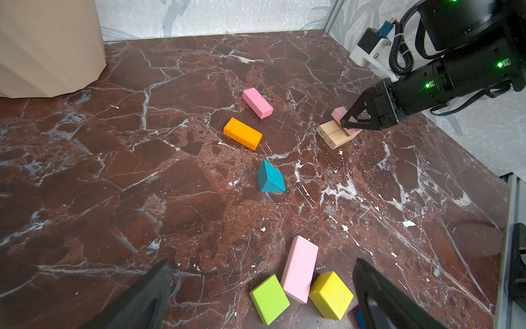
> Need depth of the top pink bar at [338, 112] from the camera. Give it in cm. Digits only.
36.6
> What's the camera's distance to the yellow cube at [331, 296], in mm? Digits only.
194
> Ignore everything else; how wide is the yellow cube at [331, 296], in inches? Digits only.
1.5
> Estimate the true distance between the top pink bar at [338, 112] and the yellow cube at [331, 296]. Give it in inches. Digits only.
11.6
